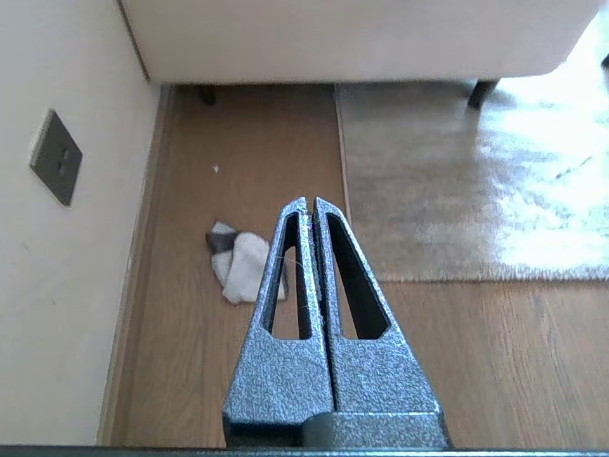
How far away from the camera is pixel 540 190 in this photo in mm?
919

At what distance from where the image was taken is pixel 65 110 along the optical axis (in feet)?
1.609

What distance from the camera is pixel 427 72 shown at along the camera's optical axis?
0.850 meters

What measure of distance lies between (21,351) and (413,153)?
82.0 cm

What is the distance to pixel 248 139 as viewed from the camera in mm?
955

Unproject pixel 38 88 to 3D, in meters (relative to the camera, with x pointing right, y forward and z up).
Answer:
(-0.293, 0.434, 0.154)

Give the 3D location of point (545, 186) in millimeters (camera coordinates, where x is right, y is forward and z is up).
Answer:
(513, 925, 90)

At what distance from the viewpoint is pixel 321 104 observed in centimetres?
101.6

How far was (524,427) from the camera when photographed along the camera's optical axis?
0.695 m

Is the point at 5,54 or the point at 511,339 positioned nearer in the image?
the point at 5,54

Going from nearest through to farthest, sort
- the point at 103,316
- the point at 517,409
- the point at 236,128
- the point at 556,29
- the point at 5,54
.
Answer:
the point at 5,54
the point at 103,316
the point at 517,409
the point at 556,29
the point at 236,128

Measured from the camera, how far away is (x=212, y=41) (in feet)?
2.468

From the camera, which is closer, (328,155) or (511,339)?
(511,339)

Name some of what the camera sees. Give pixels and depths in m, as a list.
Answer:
- cloth (242,266): 0.754 m

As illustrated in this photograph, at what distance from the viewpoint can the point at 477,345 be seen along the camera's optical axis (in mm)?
758

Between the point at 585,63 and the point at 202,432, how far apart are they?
1.258 m

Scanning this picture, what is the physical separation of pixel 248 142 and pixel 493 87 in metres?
0.580

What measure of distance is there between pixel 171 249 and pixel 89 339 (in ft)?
0.925
